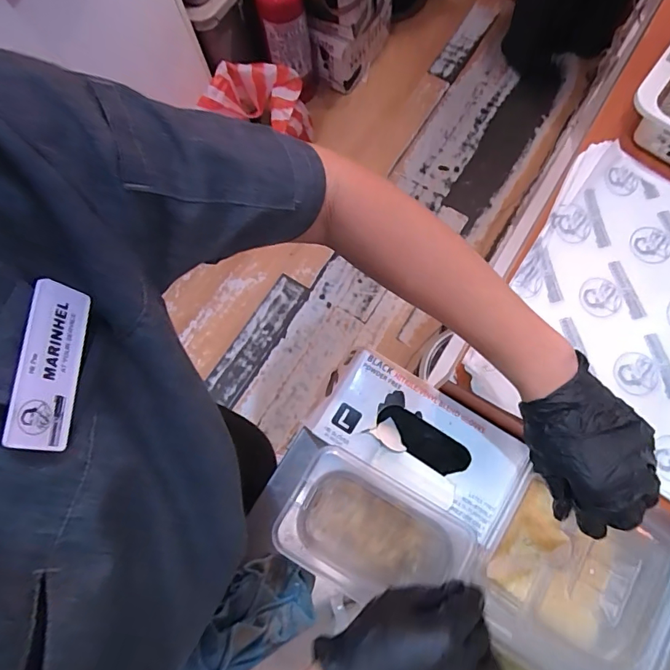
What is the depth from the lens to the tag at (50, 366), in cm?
20.8
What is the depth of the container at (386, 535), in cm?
45.4
